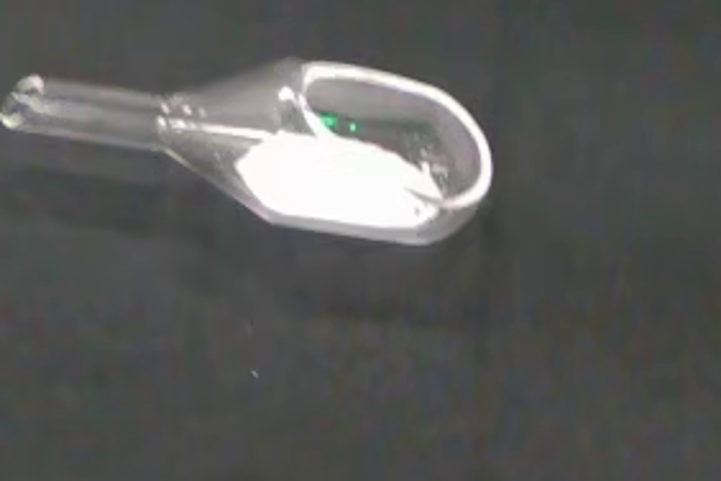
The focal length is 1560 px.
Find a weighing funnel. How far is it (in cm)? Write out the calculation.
Pixel: (315, 149)
Edge pixels: (5, 102), (491, 171)
Apparent size = √((491 - 5)² + (171 - 102)²) = 491 px
Actual size ≈ 11.1 cm
Depth = focal length · actual size / apparent size = 1560 · 11.1 / 491 = 35.3 cm
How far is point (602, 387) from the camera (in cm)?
33.4
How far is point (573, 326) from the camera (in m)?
0.341
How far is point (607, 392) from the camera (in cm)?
33.4
